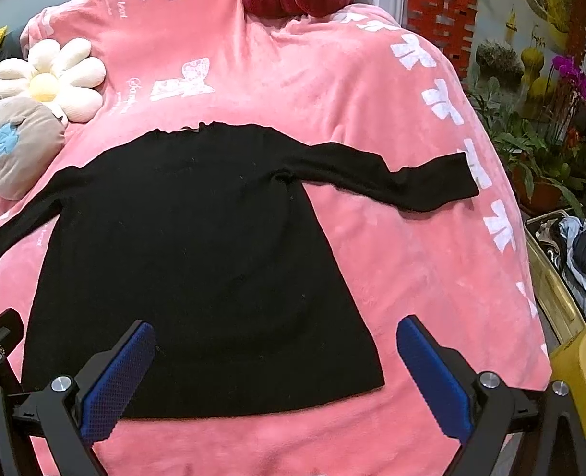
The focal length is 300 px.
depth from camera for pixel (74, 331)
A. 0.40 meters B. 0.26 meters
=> B
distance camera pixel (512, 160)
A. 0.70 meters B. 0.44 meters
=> A
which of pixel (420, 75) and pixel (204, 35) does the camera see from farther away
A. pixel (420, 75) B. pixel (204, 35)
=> B
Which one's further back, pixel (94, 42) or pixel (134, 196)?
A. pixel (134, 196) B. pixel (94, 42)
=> B
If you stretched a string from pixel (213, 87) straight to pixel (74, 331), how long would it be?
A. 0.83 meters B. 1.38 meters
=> A
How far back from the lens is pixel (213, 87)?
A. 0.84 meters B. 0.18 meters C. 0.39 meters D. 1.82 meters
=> A
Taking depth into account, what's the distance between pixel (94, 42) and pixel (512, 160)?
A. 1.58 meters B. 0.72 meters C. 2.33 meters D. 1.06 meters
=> A
